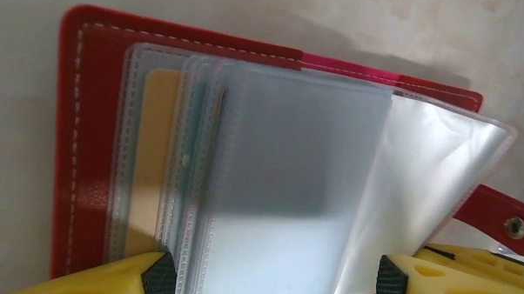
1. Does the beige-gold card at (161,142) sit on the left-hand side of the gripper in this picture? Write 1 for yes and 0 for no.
1
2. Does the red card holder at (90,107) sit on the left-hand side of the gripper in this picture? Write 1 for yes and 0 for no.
1
